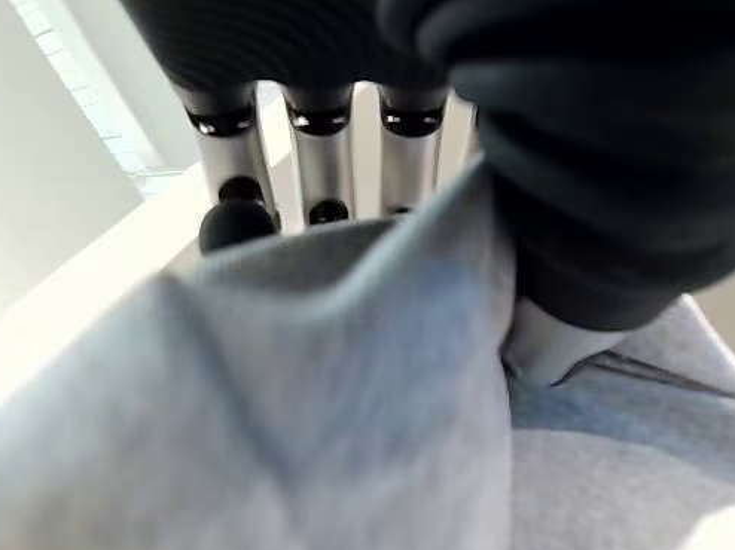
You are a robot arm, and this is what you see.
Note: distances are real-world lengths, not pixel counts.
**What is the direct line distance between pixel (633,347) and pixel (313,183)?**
Approx. 9.3 cm.

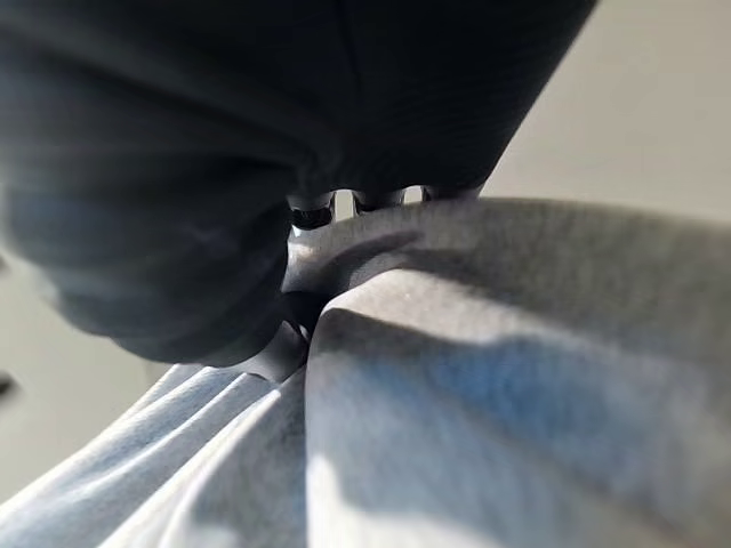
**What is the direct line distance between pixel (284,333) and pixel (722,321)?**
Approx. 9.4 cm.

